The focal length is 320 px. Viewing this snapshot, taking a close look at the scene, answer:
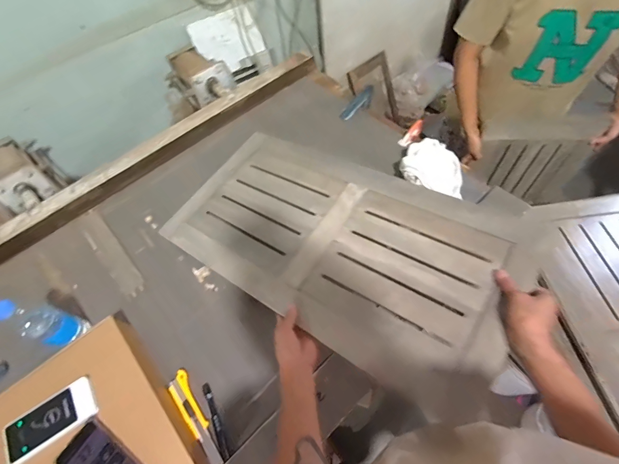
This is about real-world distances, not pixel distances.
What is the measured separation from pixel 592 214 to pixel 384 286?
0.70 metres

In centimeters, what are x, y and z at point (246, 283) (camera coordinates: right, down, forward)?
(-13.2, 10.7, 67.3)

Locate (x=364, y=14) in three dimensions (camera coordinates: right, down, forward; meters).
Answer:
(0.268, -1.070, 1.589)

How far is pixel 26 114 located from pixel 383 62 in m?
1.73

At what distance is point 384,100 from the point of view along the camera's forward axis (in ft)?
6.18

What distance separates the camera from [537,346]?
460 mm

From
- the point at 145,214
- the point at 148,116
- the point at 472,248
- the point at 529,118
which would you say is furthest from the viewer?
the point at 148,116

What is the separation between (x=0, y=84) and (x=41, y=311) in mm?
1179

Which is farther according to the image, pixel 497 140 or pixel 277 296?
pixel 497 140

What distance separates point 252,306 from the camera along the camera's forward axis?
28.75 inches

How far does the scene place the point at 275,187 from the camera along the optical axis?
0.80 meters

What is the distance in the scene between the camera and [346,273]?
634 millimetres

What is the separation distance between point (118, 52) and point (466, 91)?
1429mm

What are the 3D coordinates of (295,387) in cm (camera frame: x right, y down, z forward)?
(-2.2, 24.6, 51.0)

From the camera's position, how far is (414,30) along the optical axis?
6.228 feet

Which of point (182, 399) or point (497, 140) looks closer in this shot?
point (182, 399)

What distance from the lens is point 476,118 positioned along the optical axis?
3.419 feet

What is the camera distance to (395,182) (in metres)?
0.73

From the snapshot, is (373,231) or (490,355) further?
(373,231)

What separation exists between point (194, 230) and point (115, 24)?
1192 millimetres

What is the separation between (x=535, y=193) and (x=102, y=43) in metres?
1.89

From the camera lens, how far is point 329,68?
65.20 inches

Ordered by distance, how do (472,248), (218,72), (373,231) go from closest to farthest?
(472,248), (373,231), (218,72)
